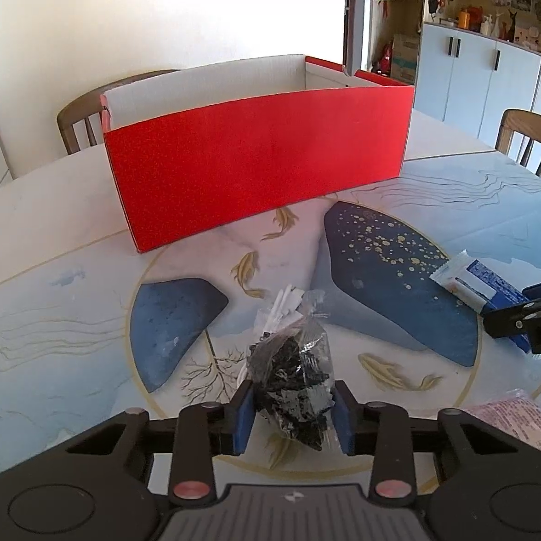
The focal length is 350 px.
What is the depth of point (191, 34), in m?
0.817
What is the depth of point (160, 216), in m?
0.248
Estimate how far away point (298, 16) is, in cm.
90.1
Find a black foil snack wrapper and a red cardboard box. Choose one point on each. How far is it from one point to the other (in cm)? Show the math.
Black foil snack wrapper: pixel (290, 366), depth ~ 14.1 cm
Red cardboard box: pixel (210, 146), depth ~ 22.6 cm
Gap in the image plane ~ 15.2 cm
Depth gap = 22.6 - 14.1 = 8.5 cm
Total distance = sqrt(gap in the image plane**2 + depth gap**2) = sqrt(15.2**2 + 8.5**2) = 17.4 cm
